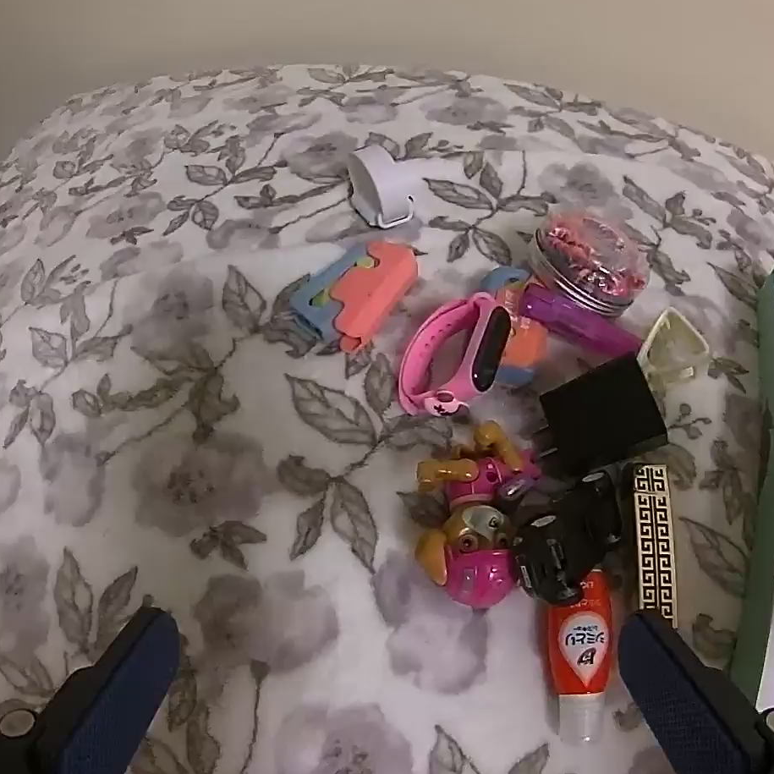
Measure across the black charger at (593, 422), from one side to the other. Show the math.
True size ≈ 4.2 cm
Opposite edges: (575, 378), (611, 464)
Apparent size = √((611 - 575)² + (464 - 378)²) = 93 px
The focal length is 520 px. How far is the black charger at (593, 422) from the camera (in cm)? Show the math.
Distance from the camera = focal length × true size / apparent size = 520 × 4.2 / 93 = 23.5 cm
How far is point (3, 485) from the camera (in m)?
0.25
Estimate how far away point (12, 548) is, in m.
0.23
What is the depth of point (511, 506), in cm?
21.2
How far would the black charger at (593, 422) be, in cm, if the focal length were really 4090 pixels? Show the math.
Distance from the camera = focal length × true size / apparent size = 4090 × 4.2 / 93 = 184.7 cm
